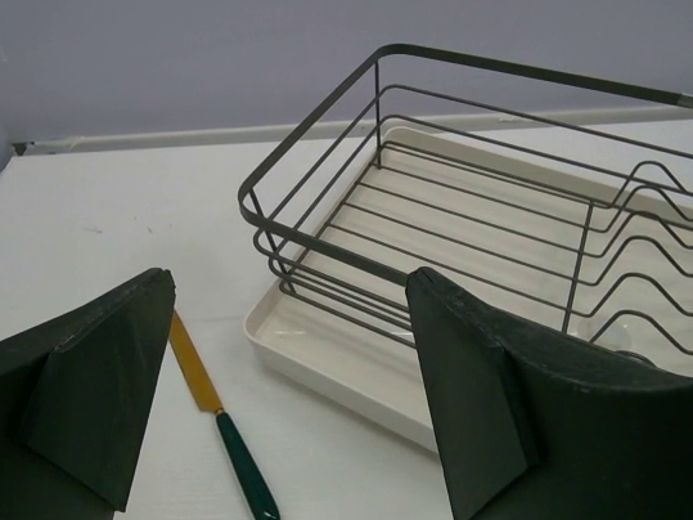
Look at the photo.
Q: Is the knife at (257, 493) to the gripper's left or to its right?
A: Left.
Q: tcp to the white tray at (351, 364) along the approach axis, how far
(in cm)
A: Still 6.2 cm.
Q: How far apart sideways are the gripper tips and the white tray at (351, 364), and in what direction, in cm?
A: My estimate is 3.6 cm to the right.
